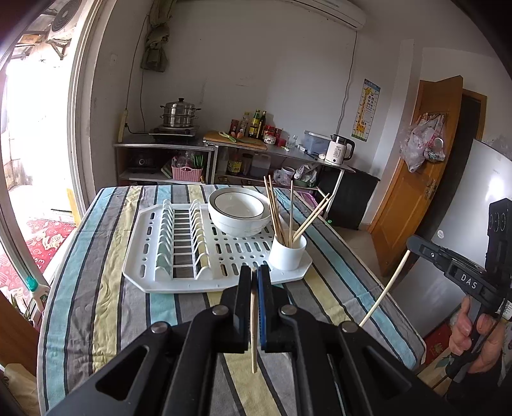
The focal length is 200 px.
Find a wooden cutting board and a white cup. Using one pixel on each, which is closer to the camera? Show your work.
Wooden cutting board: pixel (212, 136), depth: about 125.6 cm
White cup: pixel (283, 257), depth: about 38.0 cm
Compare the depths: 38.0 < 125.6
Answer: white cup
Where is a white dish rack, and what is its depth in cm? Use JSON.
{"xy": [176, 252], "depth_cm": 38.9}
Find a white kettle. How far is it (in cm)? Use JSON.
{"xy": [336, 150], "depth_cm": 135.3}
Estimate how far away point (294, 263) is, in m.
0.392
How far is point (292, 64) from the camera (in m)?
1.312
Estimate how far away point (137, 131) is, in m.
1.335
